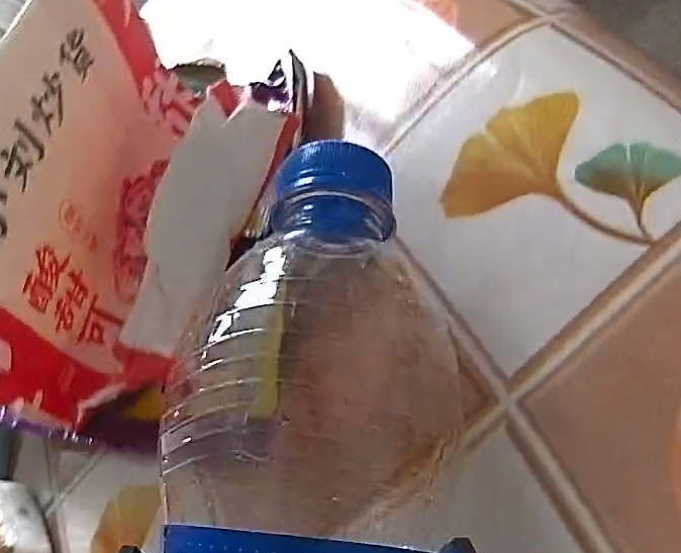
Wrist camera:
Is the spot at pixel [618, 342] nearer to the point the photo was taken from than the spot at pixel [420, 244]?
(A) Yes (B) No
=> A
If I drew a straight line from the spot at pixel [420, 244] to the spot at pixel [621, 122], how long would it be?
(A) 19 mm (B) 10 mm (C) 65 mm (D) 35 mm
=> C
The spot at pixel [337, 395] is how far from the camera?
(A) 70 mm (B) 102 mm (C) 149 mm (D) 48 mm
=> B
